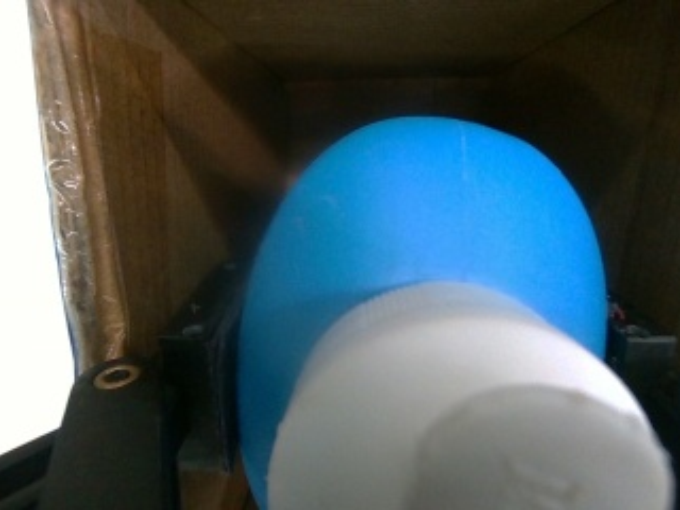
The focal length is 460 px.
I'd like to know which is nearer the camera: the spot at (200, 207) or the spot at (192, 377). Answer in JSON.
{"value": "spot at (192, 377)"}

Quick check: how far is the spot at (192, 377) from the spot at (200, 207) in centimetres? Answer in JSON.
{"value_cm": 3.7}

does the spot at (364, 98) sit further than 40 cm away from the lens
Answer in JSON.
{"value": false}

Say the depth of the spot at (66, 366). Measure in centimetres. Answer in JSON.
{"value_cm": 27.2}

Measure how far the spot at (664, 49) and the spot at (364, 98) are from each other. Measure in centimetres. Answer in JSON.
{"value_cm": 14.3}

